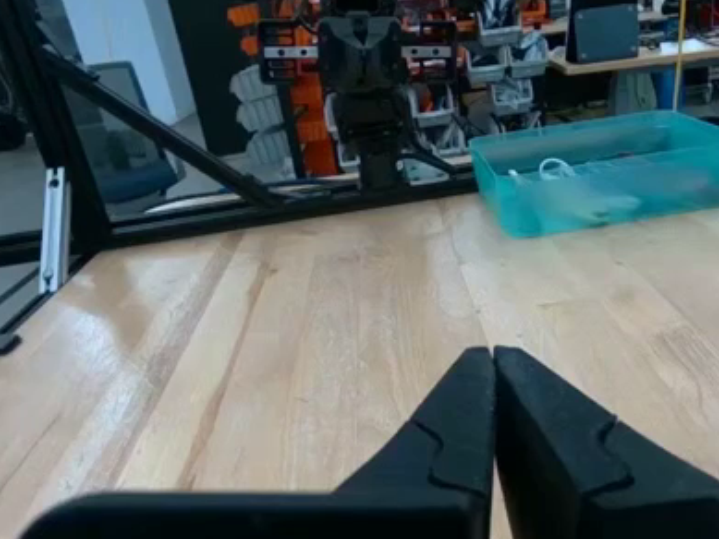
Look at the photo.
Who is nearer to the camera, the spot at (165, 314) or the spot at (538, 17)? spot at (165, 314)
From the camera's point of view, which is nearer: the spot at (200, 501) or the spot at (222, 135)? spot at (200, 501)
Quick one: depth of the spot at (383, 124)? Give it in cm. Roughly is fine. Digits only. 72
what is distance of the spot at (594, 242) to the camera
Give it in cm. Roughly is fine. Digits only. 54
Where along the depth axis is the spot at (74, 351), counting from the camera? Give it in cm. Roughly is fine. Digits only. 54
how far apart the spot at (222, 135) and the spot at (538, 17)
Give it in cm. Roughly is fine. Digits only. 299
